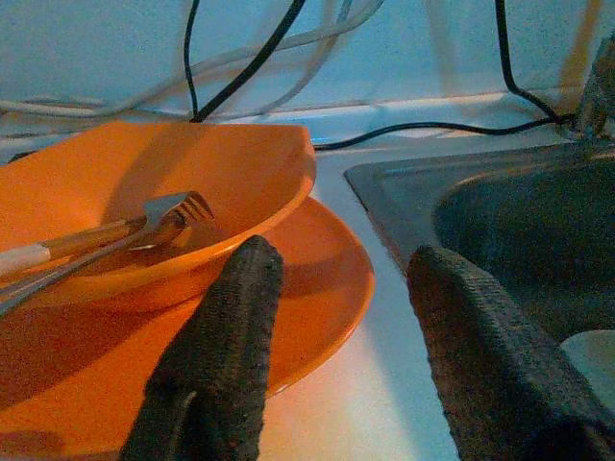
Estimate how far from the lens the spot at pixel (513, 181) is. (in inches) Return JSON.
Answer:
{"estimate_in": 13.5}
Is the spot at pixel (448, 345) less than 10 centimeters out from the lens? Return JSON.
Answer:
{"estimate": true}
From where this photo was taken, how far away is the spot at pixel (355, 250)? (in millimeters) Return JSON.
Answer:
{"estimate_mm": 216}
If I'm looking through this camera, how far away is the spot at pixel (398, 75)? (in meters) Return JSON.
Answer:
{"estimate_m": 0.384}
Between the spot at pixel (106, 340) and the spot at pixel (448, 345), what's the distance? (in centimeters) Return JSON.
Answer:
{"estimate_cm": 16.5}
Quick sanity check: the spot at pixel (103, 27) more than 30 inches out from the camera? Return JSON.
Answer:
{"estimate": false}
